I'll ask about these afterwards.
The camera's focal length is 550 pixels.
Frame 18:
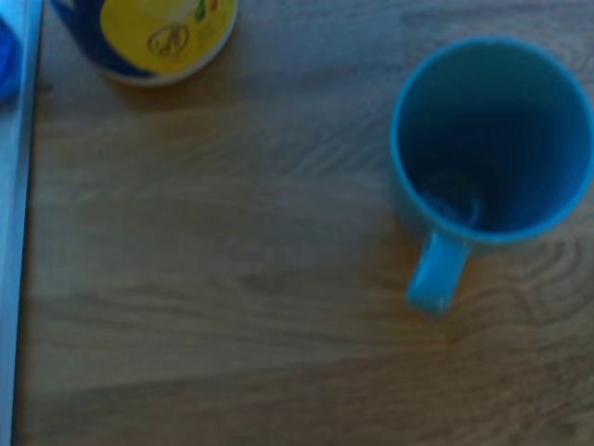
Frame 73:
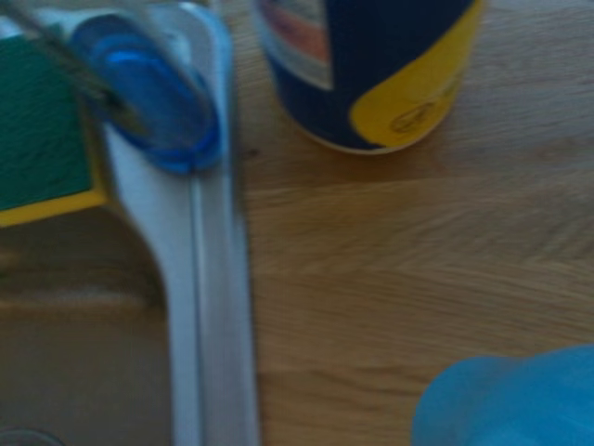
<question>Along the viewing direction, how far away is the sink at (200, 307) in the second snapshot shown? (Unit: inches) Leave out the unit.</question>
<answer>12.0</answer>
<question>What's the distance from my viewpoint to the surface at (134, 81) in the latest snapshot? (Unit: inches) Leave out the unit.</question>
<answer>9.9</answer>
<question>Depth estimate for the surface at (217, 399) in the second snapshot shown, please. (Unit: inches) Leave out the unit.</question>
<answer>11.5</answer>
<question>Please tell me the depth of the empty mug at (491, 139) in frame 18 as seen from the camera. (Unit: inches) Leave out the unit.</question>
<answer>11.3</answer>
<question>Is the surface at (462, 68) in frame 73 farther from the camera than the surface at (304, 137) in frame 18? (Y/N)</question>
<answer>N</answer>
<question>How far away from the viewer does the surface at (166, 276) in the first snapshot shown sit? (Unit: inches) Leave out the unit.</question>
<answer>12.8</answer>
